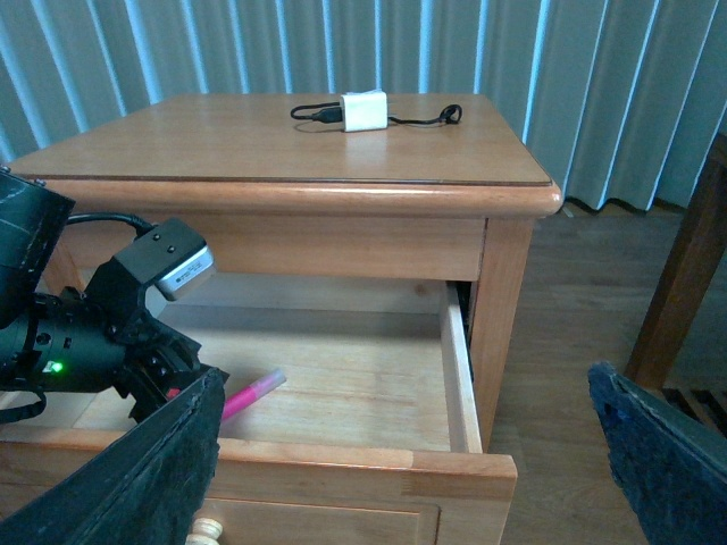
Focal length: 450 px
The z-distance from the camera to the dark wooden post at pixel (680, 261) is 624 mm.
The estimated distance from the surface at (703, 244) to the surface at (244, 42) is 1161 mm.
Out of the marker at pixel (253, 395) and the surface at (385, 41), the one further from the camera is the surface at (385, 41).
